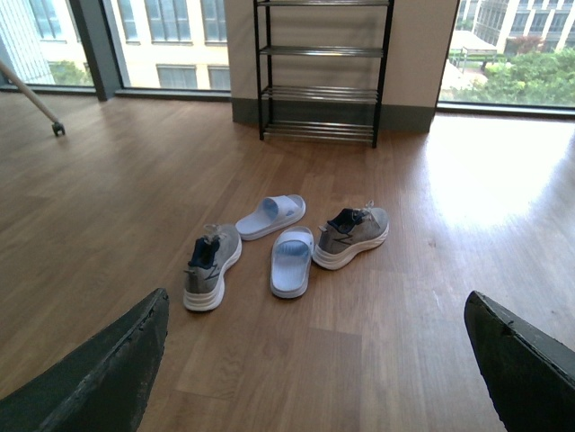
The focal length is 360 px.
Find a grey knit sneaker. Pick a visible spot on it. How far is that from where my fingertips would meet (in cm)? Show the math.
Where the fingertips would meet: pixel (315, 300), depth ≈ 10.0 cm
Grey knit sneaker: pixel (358, 229), depth ≈ 83.9 cm
Ahead = object depth - fingertip depth = 83.9 - 10.0 = 73.9 cm
Right of the fingertips ≈ 15.7 cm
Down from the fingertips ≈ 0.1 cm
Straight-line distance = sqrt(ahead^2 + right^2 + down^2) = sqrt(73.9^2 + 15.7^2 + 0.1^2) = 75.5 cm
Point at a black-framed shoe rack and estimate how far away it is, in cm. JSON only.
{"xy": [364, 132], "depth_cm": 162.3}
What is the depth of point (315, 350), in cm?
67.0
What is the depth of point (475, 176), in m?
1.283
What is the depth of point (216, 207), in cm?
110.2
